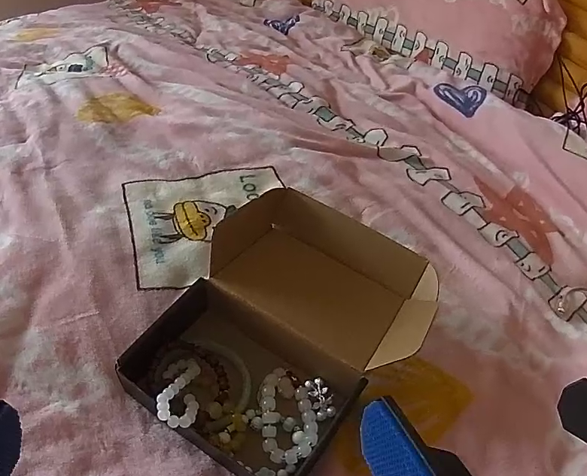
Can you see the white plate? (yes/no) no
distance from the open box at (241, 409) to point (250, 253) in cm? 13.4cm
